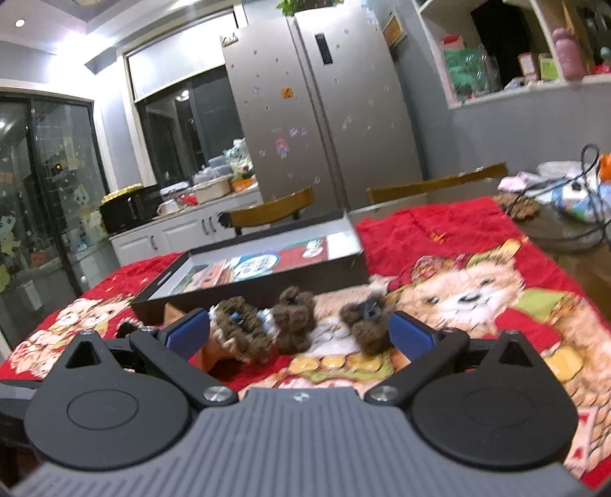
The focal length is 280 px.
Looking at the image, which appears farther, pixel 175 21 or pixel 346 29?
pixel 175 21

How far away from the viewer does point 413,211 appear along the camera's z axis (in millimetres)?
473

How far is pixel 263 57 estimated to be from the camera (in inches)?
52.72

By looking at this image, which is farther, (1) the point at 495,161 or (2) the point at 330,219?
(1) the point at 495,161

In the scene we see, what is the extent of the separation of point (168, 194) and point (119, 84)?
1270 millimetres

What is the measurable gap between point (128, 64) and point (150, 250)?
1.831 m

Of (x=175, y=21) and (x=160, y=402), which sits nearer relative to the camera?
(x=160, y=402)

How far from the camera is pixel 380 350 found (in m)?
0.211

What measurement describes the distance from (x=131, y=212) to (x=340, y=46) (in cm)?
187.5

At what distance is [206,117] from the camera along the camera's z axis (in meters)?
2.201

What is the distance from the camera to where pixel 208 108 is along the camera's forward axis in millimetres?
2175

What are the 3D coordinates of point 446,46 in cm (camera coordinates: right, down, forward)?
(67.7, -91.8, 97.0)

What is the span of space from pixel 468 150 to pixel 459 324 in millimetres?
1215

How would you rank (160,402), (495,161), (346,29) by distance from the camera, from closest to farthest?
(160,402) < (495,161) < (346,29)

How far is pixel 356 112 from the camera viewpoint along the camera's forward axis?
1.442m

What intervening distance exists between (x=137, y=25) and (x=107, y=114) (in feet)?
2.957

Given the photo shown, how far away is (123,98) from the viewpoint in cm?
202.1

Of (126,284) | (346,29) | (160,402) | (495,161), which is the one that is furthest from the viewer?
(346,29)

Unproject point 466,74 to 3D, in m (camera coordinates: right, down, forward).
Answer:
(0.713, -0.733, 0.930)

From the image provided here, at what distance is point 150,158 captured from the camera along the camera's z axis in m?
2.298

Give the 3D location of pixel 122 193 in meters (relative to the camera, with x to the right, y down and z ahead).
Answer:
(-1.418, -0.392, 1.907)

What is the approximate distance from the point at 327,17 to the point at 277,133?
2.616ft

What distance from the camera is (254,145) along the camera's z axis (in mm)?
1485
